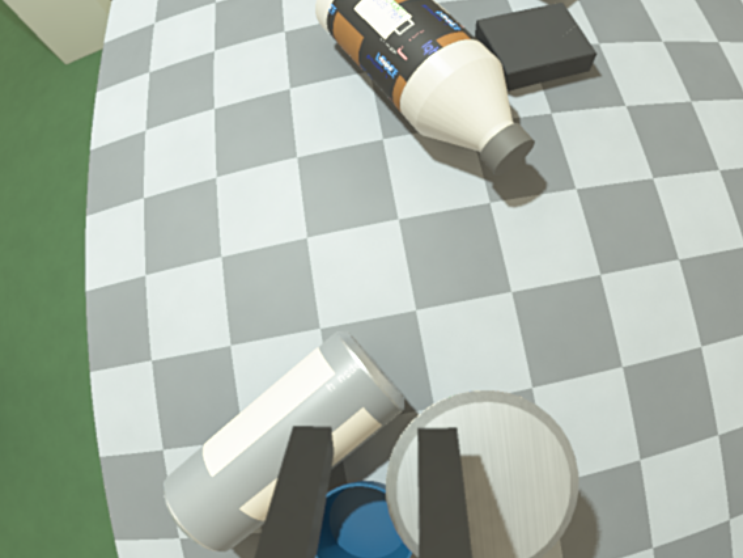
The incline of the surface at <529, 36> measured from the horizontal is 0 degrees.
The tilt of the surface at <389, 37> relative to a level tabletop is 33 degrees.
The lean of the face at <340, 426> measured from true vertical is 57 degrees.
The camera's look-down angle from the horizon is 74 degrees.
